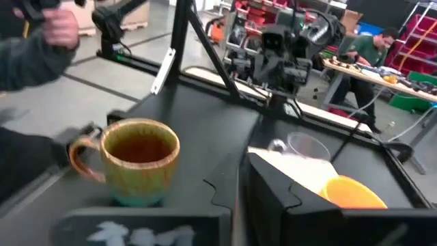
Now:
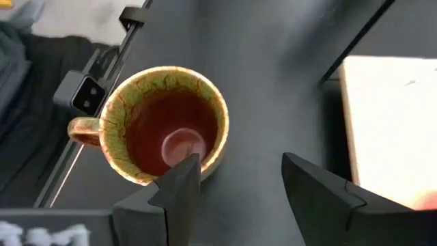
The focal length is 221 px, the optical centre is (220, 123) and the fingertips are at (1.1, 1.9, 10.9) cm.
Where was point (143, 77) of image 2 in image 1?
[133, 125]
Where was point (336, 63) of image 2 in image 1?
[244, 150]
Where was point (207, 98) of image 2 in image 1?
[168, 140]
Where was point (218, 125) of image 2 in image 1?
[172, 154]
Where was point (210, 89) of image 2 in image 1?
[171, 135]
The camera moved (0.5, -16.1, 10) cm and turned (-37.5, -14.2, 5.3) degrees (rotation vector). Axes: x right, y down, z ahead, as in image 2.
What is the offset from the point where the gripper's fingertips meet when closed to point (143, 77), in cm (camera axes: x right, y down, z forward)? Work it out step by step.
Same point in image 1: (133, 125)
Lens distortion: small
Corrected for the turn = (133, 125) rotated by (37.5, 14.2, -5.3) degrees = (174, -30)
Parallax in y = -30 - 77 = -107 px
Pixels from centre = -30 - 123 = -153 px
Depth = (focal length * move down - pixels from centre * move ahead) / parallax = (221 * (-16.1) - (-153) * 10) / (-107) = (-3558.1 - (-1530)) / (-107) = -2028.1 / (-107) = 19.0 cm
Right of the camera = (x - centre x) * depth / focal length = (143 - 220) * 19.0 / 221 = -6.6 cm
Down from the camera = (y - centre y) * depth / focal length = (77 - 123) * 19.0 / 221 = -4.0 cm
Offset = (right, down, depth) - fingertips = (-6.6, -4.0, 19.0) - (1.1, 1.9, 10.9) = (-7.7, -5.9, 8.1) cm
Between the fingers? no
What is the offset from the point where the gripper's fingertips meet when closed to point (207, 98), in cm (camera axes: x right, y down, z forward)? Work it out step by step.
Same point in image 1: (168, 140)
Lens distortion: small
Corrected for the turn = (168, 140) rotated by (37.5, 14.2, -5.3) degrees = (216, -17)
Parallax in y = -17 - 98 = -115 px
Pixels from centre = -17 - 123 = -140 px
Depth = (focal length * move down - pixels from centre * move ahead) / parallax = (221 * (-16.1) - (-140) * 10) / (-115) = (-3558.1 - (-1400)) / (-115) = -2158.1 / (-115) = 18.8 cm
Right of the camera = (x - centre x) * depth / focal length = (207 - 220) * 18.8 / 221 = -1.1 cm
Down from the camera = (y - centre y) * depth / focal length = (98 - 123) * 18.8 / 221 = -2.1 cm
Offset = (right, down, depth) - fingertips = (-1.1, -2.1, 18.8) - (1.1, 1.9, 10.9) = (-2.2, -4.0, 7.9) cm
Between the fingers? no
